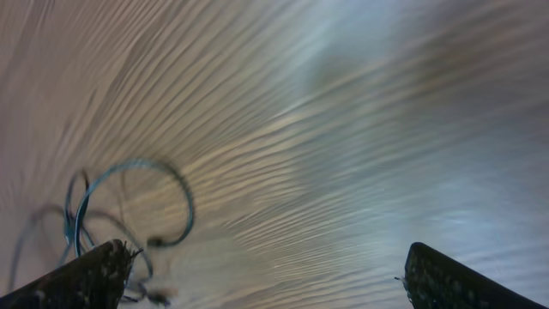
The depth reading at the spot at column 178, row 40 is 0.23 m.
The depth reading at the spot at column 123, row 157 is 0.32 m.
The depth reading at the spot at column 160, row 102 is 0.27 m.
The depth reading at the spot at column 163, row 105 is 0.27 m.
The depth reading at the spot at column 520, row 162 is 0.18 m.
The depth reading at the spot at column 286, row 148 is 0.24 m.
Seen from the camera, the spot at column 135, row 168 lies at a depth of 0.32 m.
